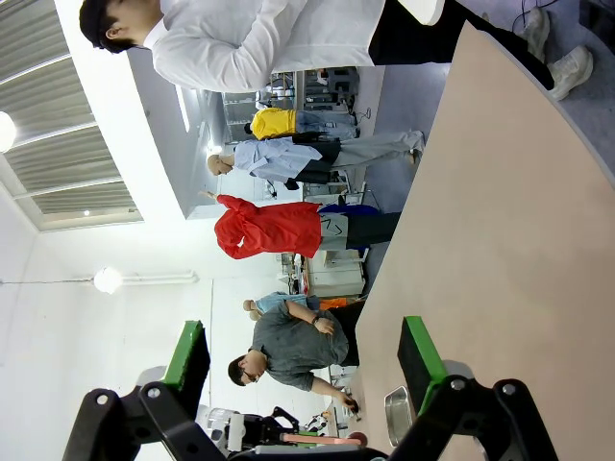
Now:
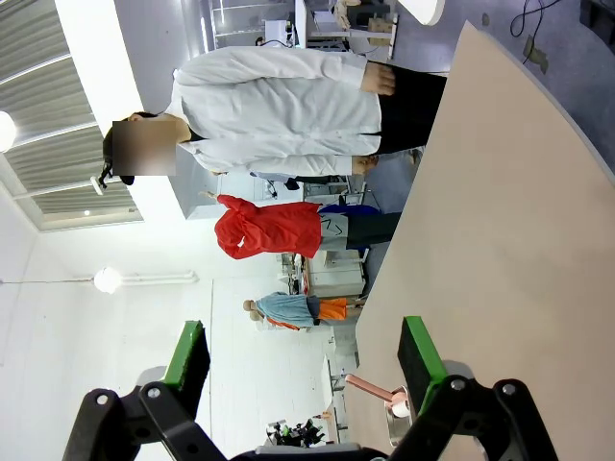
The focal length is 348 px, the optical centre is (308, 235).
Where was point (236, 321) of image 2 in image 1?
[236, 321]
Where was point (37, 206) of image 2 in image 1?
[37, 207]
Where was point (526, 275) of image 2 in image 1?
[525, 275]
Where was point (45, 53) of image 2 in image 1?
[45, 53]
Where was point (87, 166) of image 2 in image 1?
[87, 166]
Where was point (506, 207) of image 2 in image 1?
[506, 208]
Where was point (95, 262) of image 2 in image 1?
[95, 262]
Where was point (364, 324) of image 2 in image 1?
[364, 324]
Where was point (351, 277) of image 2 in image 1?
[351, 276]
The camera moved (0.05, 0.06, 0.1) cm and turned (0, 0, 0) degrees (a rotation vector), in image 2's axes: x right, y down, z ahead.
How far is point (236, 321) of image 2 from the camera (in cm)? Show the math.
Same point in image 1: (236, 321)
Lens distortion: small
With the camera's turn undone = (236, 321) rotated by (0, 0, 0) degrees = (236, 321)
Disparity in x = 236 - 236 = 0 px, too small to triangulate
Depth ≈ 583.9 cm
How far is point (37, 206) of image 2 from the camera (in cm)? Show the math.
Same point in image 1: (37, 207)
Lens distortion: too large to triangulate
Depth ≈ 399.0 cm
